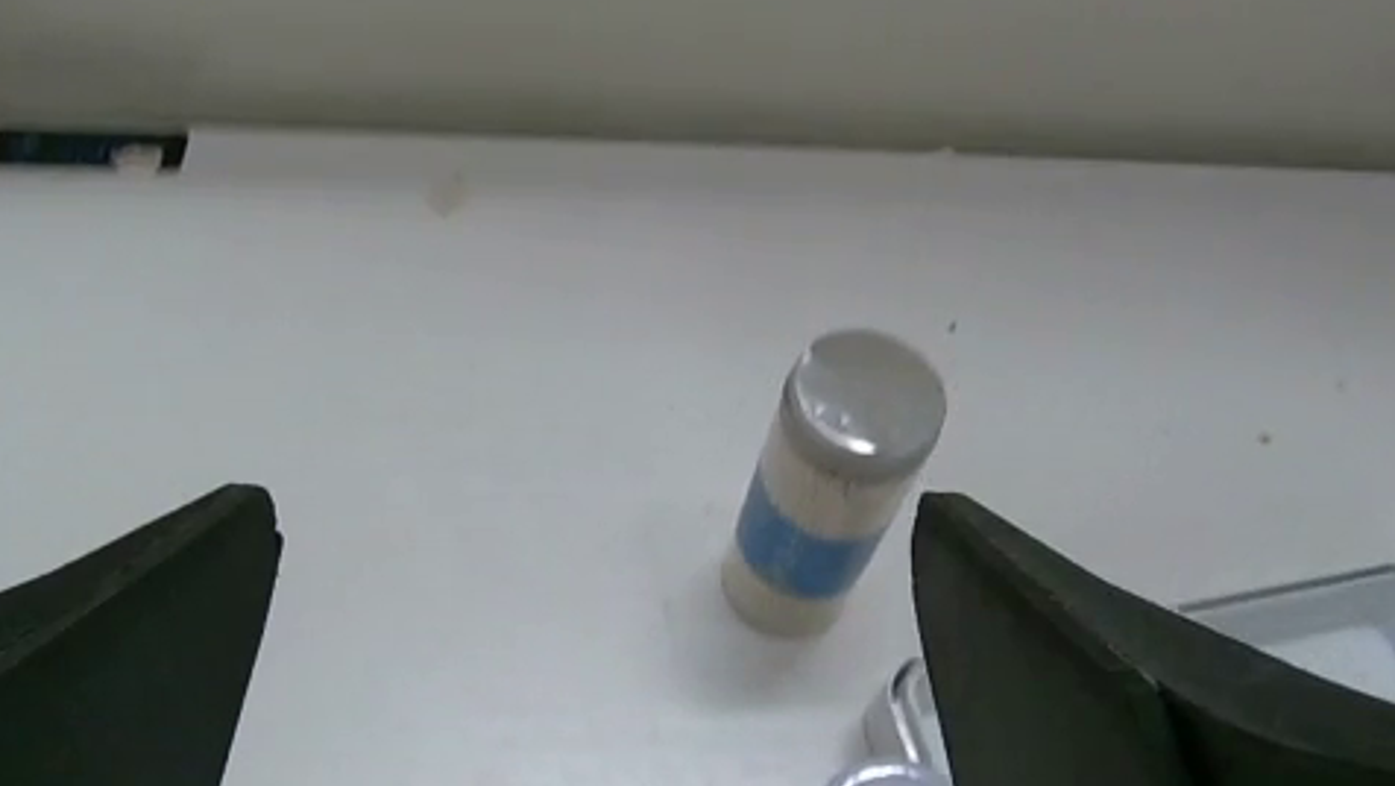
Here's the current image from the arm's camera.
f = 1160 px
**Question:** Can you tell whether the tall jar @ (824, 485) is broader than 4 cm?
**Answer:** yep

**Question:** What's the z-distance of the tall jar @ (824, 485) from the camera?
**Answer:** Roughly 16.7 in.

